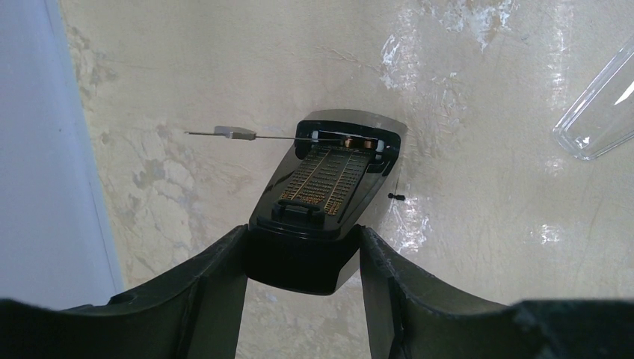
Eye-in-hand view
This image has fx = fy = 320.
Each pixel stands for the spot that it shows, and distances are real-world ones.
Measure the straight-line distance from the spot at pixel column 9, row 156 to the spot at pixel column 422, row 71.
About 42.6 cm.

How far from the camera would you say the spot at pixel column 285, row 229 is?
Close to 12.8 cm.

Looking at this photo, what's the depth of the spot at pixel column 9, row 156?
Looks like 33.4 cm.

